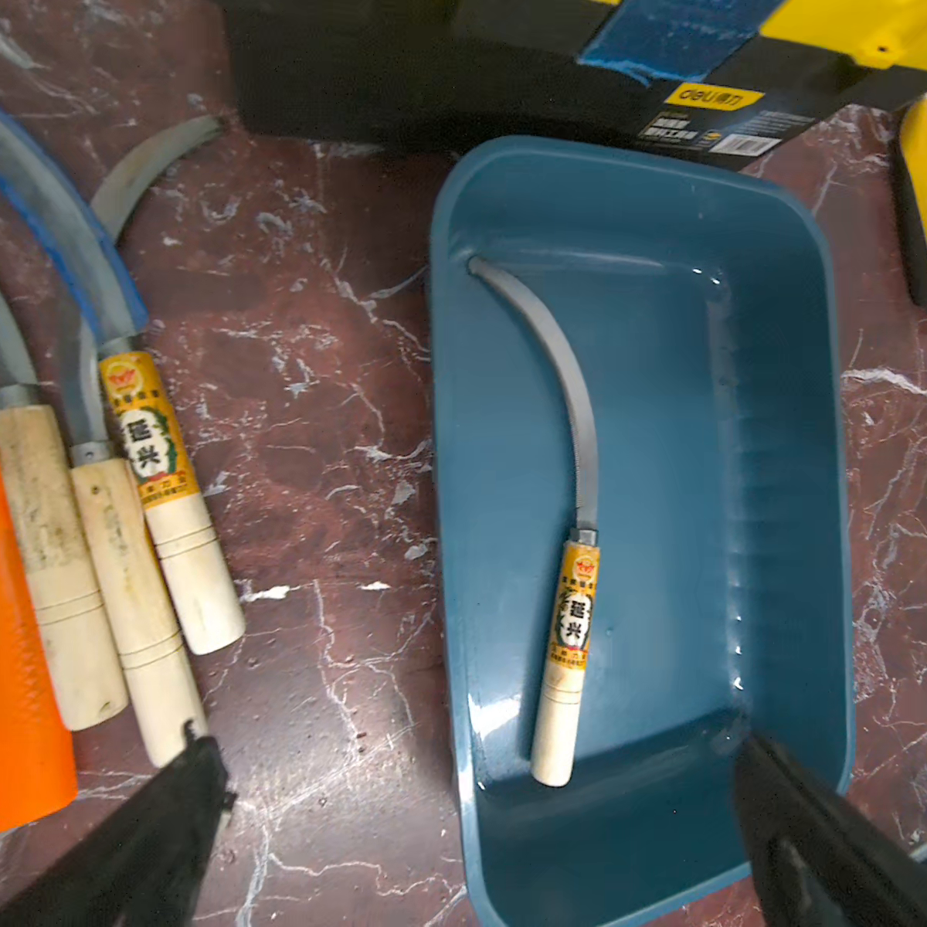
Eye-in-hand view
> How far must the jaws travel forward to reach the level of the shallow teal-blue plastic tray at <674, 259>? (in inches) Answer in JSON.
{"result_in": 11.9}
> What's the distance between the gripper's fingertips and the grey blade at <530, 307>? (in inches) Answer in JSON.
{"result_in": 9.8}
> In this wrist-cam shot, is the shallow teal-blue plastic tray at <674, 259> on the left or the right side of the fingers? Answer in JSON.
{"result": "right"}
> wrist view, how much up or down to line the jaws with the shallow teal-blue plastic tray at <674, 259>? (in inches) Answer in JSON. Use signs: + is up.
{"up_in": 1.8}
